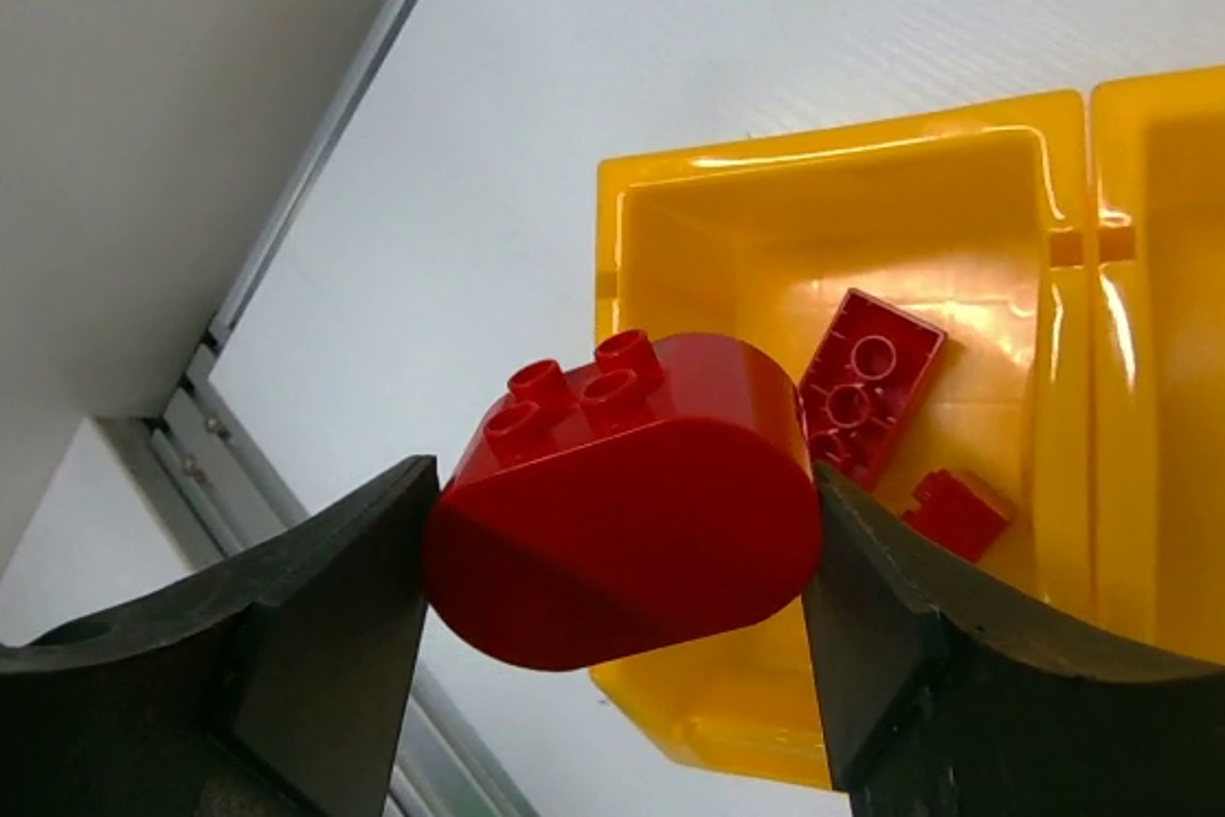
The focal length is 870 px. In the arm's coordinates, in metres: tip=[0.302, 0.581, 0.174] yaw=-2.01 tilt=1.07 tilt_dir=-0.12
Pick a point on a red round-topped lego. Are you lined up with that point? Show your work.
Red round-topped lego: at (626, 497)
Spot straight below the gripper: (615, 480)
Offset right in the image ≈ 0.017 m
Offset up in the image ≈ -0.002 m
Image right, in the arm's axes = (cos(yaw), sin(yaw)) = (cos(-2.01), sin(-2.01)) = (-0.425, -0.905)
Image up, in the arm's axes = (-sin(yaw), cos(yaw)) = (0.905, -0.425)
Move = offset right × image right + offset up × image up = 0.017 × (-0.425, -0.905) + (-0.002) × (0.905, -0.425) = (-0.009, -0.015) m
Target = tip + move = (0.302, 0.581) + (-0.009, -0.015) = (0.293, 0.566) m
Distance to move = √((-0.009)² + (-0.015)²) = 0.017 m
Lined up (within 0.02 m)? 0.017 < 0.02, so yes
